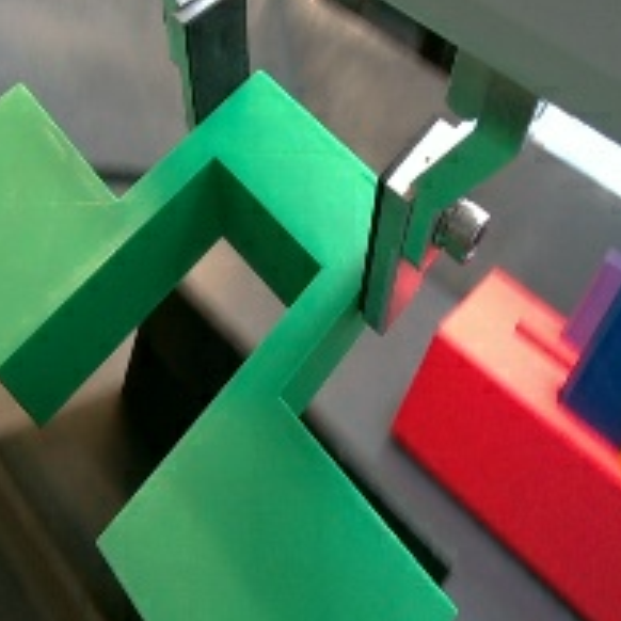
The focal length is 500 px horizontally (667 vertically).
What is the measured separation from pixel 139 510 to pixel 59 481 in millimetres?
54

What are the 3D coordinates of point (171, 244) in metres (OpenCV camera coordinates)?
(-0.042, -0.015, 0.148)

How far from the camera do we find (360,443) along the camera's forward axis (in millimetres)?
259

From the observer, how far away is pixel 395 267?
12.2 centimetres

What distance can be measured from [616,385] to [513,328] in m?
0.09

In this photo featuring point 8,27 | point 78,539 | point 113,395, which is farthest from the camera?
point 8,27

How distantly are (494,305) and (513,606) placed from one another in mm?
175

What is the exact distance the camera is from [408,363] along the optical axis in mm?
368

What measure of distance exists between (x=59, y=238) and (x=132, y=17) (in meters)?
0.30

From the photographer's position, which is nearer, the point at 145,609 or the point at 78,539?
the point at 145,609

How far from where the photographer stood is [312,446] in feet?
0.38

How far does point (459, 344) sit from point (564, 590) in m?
0.10

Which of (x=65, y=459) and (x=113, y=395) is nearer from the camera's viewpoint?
(x=65, y=459)

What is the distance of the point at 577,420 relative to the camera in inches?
10.37

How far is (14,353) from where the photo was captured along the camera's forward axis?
0.390ft

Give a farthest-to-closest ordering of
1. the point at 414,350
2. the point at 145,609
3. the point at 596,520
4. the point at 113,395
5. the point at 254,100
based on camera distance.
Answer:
the point at 414,350 → the point at 596,520 → the point at 113,395 → the point at 254,100 → the point at 145,609

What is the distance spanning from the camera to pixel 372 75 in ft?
1.91

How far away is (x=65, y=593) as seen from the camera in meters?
0.09

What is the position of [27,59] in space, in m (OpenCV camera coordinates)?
(-0.171, -0.114, 0.288)

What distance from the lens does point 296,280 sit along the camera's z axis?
14.8 cm

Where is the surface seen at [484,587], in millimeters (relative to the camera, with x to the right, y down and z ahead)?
(77, 92, 226)

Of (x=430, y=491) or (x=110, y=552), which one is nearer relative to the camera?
(x=110, y=552)

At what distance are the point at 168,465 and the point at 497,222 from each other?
19.15 inches
